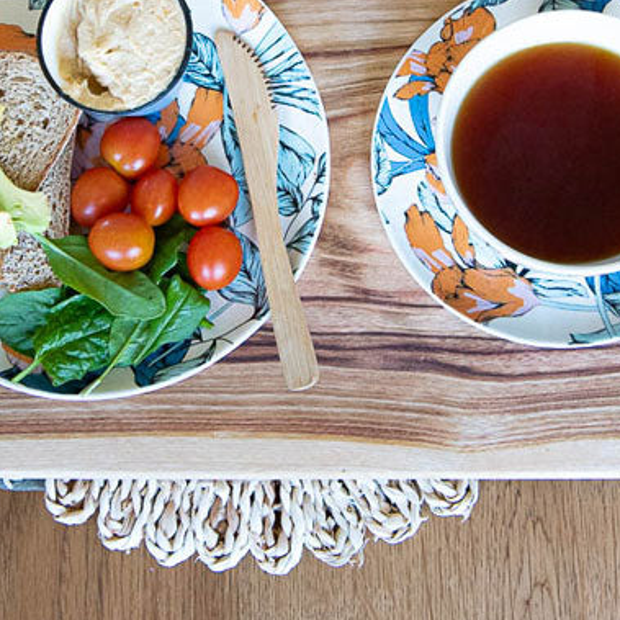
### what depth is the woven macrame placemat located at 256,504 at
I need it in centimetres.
61.7 centimeters

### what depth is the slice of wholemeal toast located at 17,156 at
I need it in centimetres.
56.5 centimeters

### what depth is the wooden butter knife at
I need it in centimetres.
55.5 centimeters

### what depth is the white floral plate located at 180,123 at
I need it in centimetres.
58.6 centimeters

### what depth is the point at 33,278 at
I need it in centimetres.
57.0 centimeters

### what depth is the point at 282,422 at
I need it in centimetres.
55.5 centimeters

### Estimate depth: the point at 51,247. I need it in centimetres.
55.7 centimeters

